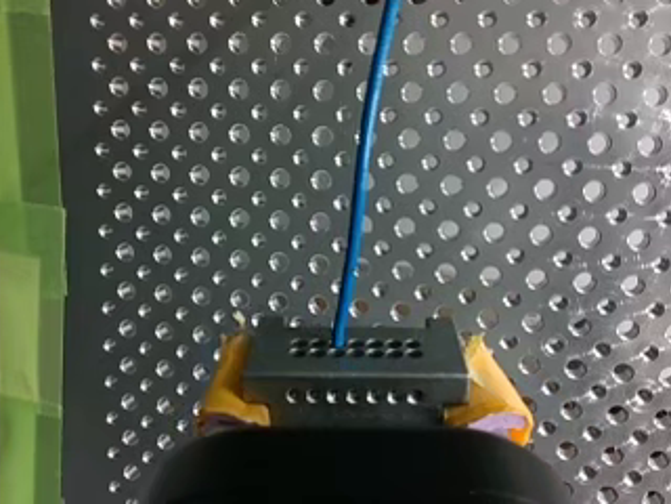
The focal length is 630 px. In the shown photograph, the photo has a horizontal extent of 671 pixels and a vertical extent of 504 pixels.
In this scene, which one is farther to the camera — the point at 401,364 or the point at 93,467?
the point at 93,467

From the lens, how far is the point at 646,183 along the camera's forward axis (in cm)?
26.8

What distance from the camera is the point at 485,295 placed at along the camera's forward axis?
0.945ft

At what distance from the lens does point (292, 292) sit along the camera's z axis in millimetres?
306

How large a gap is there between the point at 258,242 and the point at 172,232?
4.4cm

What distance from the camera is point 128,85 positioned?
1.005 feet

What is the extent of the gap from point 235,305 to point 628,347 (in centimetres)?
18.4

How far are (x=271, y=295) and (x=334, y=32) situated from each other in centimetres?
12.5

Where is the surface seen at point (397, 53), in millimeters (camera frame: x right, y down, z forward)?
(27, -87, 280)

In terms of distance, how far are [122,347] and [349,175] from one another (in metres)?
0.149

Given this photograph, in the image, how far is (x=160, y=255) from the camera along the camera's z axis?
0.318m

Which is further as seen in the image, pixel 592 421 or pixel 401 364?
pixel 592 421

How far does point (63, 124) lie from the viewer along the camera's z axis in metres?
0.316

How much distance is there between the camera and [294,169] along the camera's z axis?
297 millimetres

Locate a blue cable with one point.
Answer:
(357, 179)

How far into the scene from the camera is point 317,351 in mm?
120

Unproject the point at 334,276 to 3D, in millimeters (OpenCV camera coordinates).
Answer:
(0, 12, 301)

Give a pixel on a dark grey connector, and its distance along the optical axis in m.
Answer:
[355,366], 0.115 m

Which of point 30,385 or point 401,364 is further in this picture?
point 30,385
